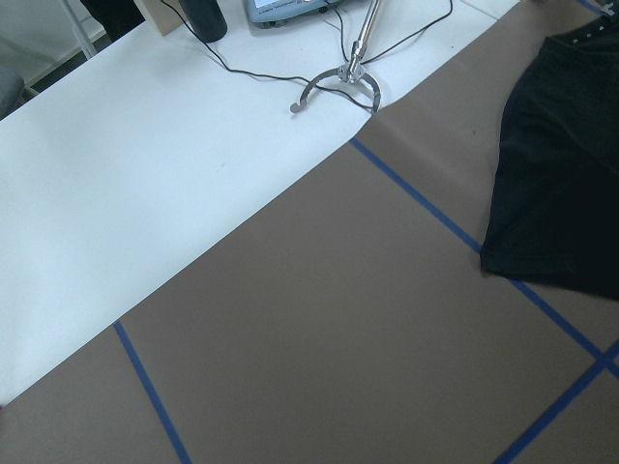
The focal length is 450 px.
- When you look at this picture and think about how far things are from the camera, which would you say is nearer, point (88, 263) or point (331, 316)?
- point (331, 316)
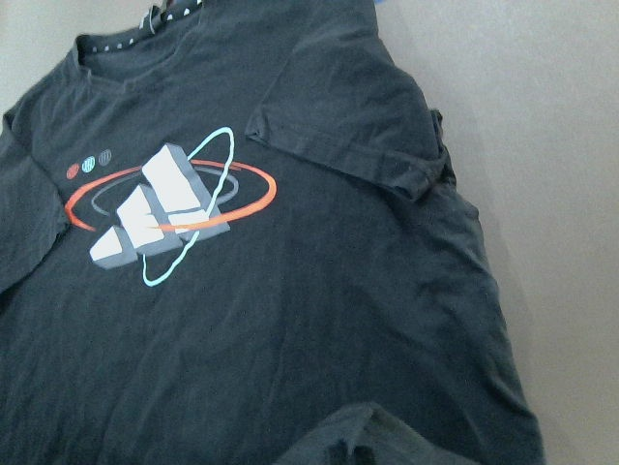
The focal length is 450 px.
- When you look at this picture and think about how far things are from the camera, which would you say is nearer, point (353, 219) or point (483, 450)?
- point (483, 450)
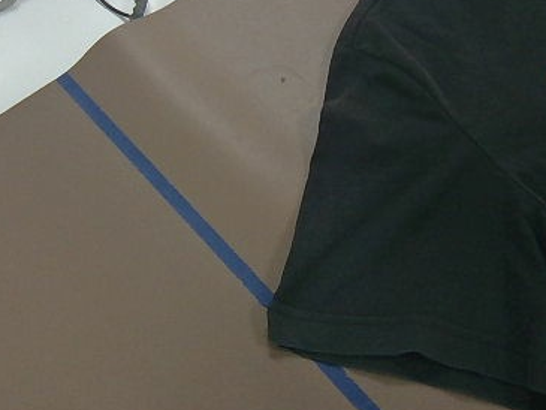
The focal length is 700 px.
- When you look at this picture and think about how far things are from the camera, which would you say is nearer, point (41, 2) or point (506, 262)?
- point (506, 262)
